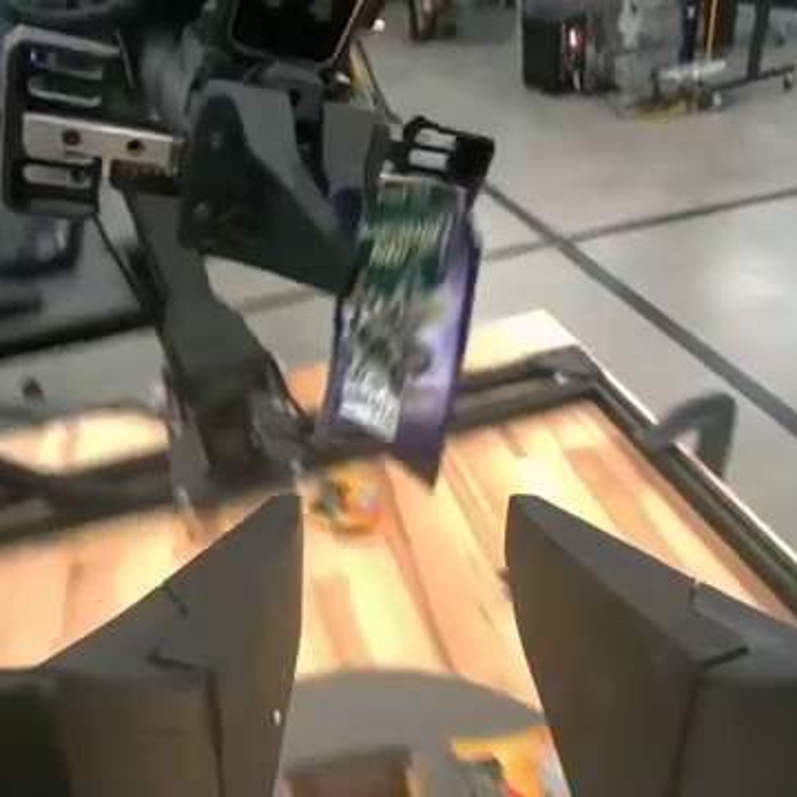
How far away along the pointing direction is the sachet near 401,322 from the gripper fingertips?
~8.2 centimeters

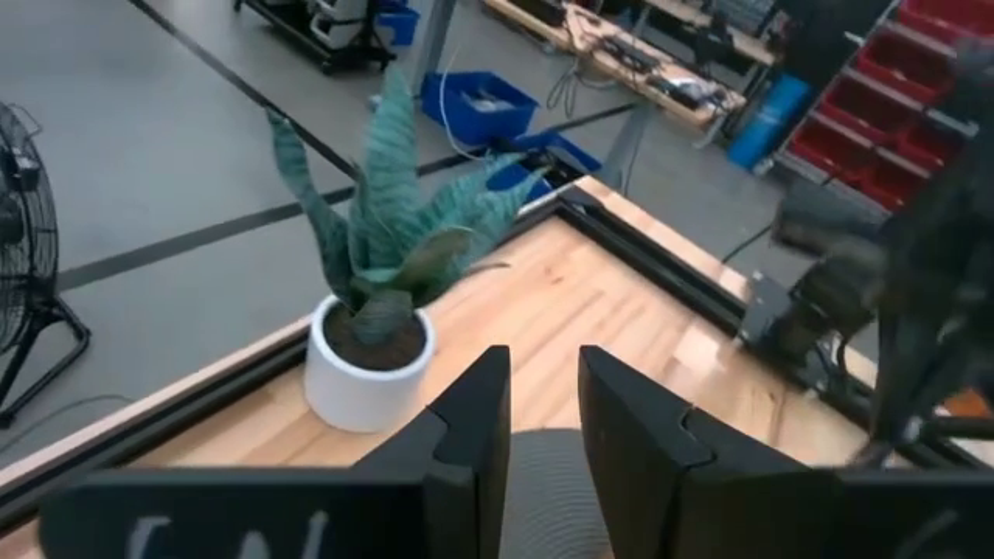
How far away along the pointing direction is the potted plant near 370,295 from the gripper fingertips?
~21.6 centimeters

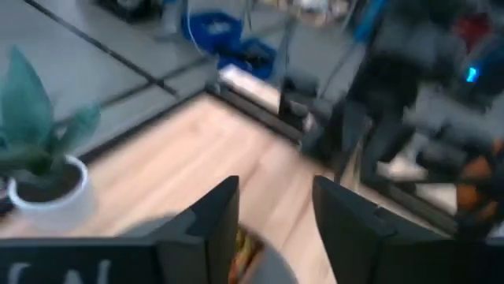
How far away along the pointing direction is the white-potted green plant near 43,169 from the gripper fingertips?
~18.7 centimeters

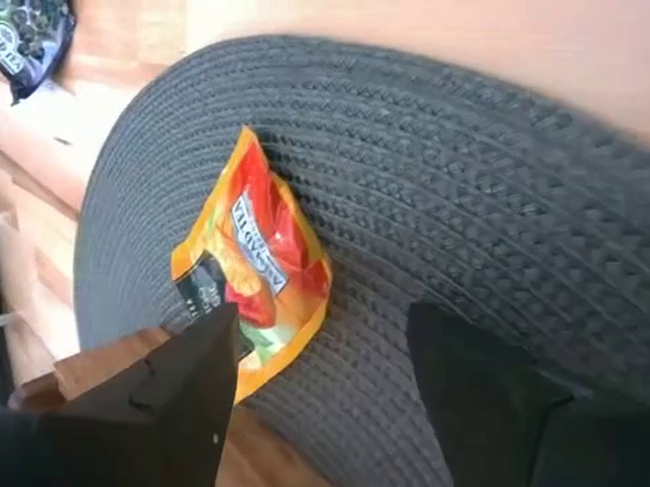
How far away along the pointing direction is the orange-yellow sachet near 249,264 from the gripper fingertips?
~2.3 centimeters

